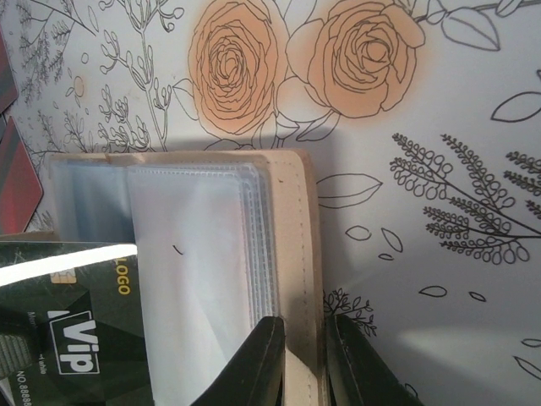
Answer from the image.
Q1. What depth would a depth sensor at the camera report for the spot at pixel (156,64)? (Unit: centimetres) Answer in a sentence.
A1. The spot at pixel (156,64) sits 12.8 cm from the camera.

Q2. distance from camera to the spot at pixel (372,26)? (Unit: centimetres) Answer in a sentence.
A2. In this image, the depth of the spot at pixel (372,26) is roughly 7.6 cm.

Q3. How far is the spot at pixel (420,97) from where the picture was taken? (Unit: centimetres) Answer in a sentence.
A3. The camera depth at the spot at pixel (420,97) is 7.2 cm.

